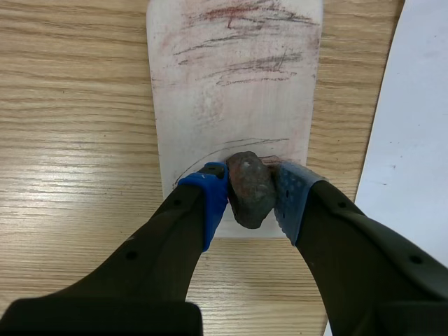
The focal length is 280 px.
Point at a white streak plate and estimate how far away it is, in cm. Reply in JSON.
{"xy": [210, 105], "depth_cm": 9.9}
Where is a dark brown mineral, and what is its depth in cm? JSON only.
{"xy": [250, 188], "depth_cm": 11.2}
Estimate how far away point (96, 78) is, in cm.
11.2
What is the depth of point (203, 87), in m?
0.097
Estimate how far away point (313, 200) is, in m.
0.099
